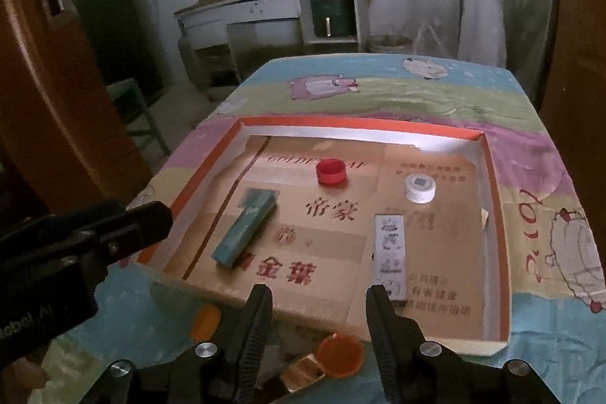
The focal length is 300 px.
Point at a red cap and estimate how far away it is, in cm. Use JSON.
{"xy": [330, 171], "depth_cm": 29.5}
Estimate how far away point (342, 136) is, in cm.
33.8
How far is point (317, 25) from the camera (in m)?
1.487
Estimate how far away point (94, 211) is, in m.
0.136
